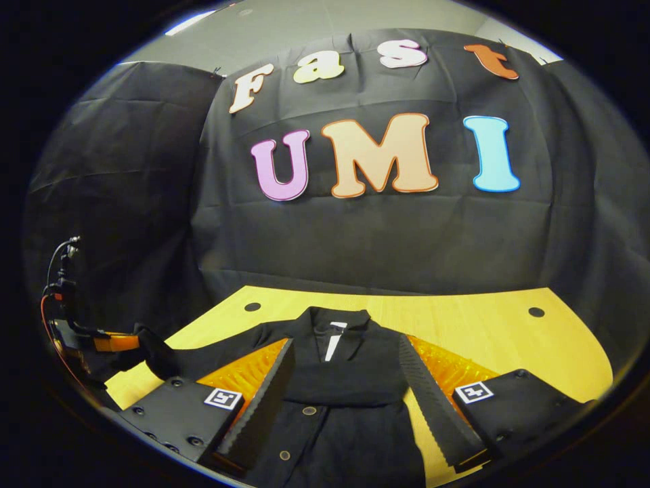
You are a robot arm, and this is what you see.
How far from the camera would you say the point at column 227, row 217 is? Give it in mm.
917 mm
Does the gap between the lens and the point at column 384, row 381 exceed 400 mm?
nope
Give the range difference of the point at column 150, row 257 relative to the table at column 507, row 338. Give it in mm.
545 mm
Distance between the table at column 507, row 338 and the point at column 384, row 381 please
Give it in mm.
289 mm
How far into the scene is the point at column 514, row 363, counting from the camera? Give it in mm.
233 mm
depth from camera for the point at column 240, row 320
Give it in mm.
568 mm
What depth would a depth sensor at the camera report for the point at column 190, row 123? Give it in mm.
798 mm
